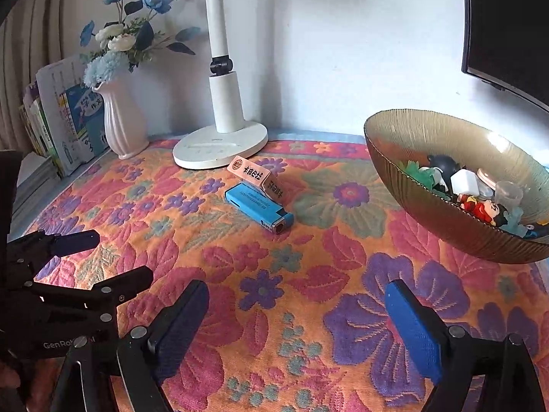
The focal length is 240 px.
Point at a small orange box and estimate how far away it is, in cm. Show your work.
Location: (253, 175)
Endpoints: (253, 187), (265, 167)
Apparent span = sqrt((265 - 253)^2 + (187 - 167)^2) = 23 px
Real span: about 2.2 cm
Distance from the camera = focal length * real span / apparent span = 240 * 2.2 / 23 = 23.0 cm
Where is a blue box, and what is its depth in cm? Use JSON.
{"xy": [270, 214], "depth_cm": 21.1}
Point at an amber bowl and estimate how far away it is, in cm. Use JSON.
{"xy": [406, 135], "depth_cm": 28.4}
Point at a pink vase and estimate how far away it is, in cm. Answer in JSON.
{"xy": [125, 121], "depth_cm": 33.1}
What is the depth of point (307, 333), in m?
0.138
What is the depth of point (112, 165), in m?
0.340
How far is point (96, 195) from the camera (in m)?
0.271
